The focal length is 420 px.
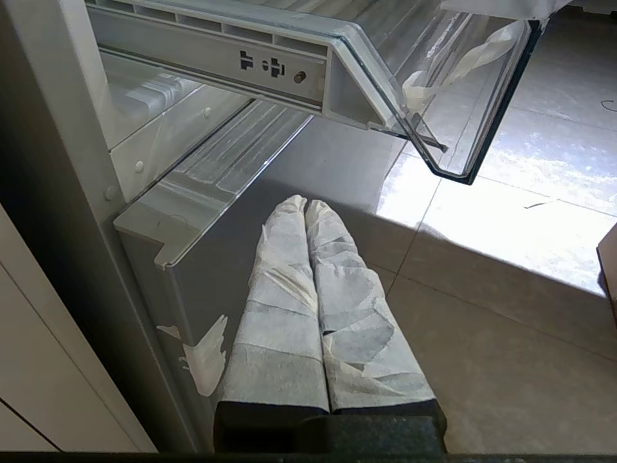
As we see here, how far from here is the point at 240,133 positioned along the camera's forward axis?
1.070 feet

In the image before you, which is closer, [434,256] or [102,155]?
[102,155]

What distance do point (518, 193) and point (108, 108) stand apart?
1.446 meters

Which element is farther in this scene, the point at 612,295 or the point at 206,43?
the point at 612,295

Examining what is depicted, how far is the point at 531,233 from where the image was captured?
1.317m

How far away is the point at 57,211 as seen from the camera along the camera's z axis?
236 millimetres

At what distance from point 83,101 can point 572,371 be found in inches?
46.75

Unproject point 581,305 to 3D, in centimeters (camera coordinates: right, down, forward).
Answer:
(71.4, 19.4, 116.5)

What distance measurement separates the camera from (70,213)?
23.4 cm

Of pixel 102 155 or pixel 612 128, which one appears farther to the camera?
pixel 612 128

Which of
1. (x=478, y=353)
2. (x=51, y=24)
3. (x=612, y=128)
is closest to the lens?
(x=51, y=24)

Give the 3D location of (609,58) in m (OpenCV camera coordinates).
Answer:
(1.390, -0.801, 2.086)

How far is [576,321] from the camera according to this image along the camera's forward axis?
113.2 cm

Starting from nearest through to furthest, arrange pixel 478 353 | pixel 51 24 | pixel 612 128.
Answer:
pixel 51 24 → pixel 478 353 → pixel 612 128

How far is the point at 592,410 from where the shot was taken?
3.234ft

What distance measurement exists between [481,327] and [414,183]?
1.724 ft

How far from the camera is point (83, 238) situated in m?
0.247

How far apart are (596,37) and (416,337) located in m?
2.047

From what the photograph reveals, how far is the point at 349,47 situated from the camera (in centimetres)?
18.9

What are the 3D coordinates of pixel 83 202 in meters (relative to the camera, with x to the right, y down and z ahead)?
(-0.125, -0.016, 0.221)

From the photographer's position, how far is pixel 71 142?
19.7cm

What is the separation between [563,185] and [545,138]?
250 millimetres

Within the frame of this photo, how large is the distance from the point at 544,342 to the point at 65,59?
119.1 cm
